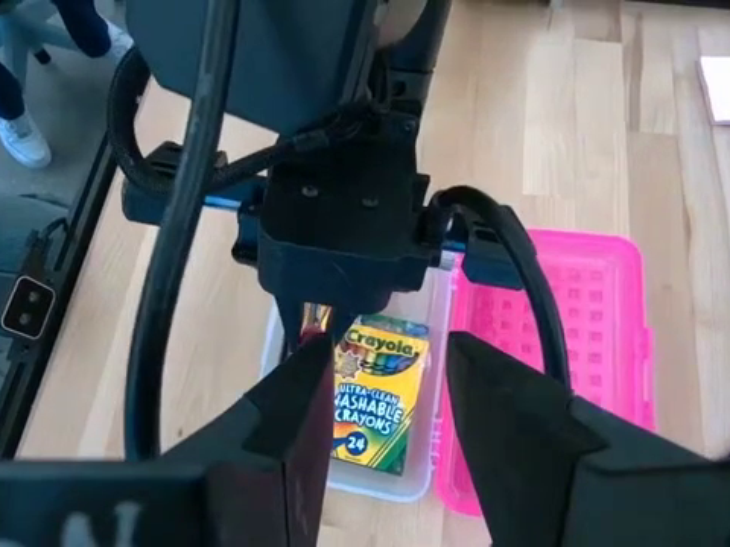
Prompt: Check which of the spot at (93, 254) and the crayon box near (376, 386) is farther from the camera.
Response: spot at (93, 254)

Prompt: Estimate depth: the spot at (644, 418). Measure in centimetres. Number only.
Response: 34.2

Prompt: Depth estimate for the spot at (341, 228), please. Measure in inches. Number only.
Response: 6.1

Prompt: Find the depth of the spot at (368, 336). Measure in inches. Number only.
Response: 14.6

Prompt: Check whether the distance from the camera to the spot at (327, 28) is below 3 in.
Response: no

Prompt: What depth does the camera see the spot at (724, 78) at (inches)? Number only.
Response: 19.4

